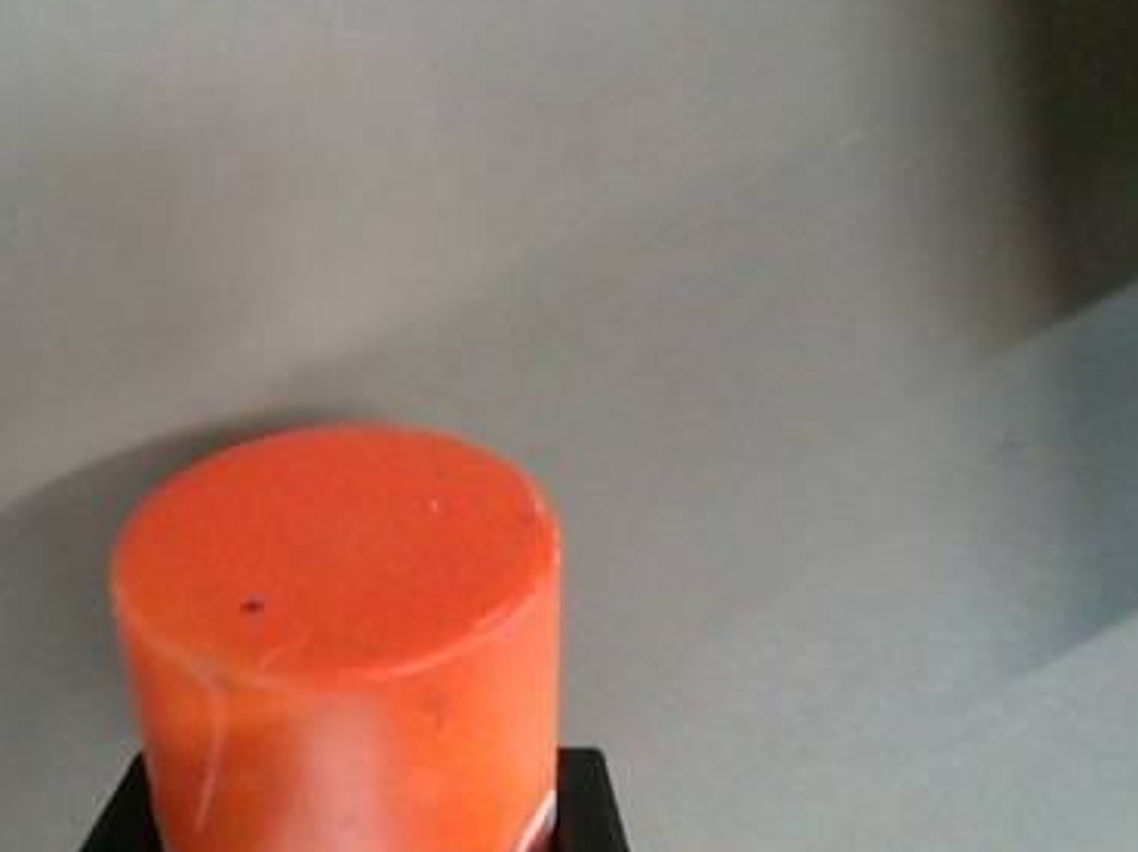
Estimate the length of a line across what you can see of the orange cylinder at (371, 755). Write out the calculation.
Real size ≈ 4.3 cm
Edge pixels: (146, 755), (555, 755)
Size in pixels = 555 - 146 = 409 px
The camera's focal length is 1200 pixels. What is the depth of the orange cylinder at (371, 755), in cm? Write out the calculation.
Depth = focal length · real size / size in pixels = 1200 · 4.3 / 409 = 12.6 cm
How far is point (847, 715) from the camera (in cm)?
21.7
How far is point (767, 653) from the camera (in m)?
0.206
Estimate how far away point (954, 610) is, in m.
0.215
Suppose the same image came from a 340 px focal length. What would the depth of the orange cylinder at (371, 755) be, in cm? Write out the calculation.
Depth = focal length · real size / size in pixels = 340 · 4.3 / 409 = 3.6 cm
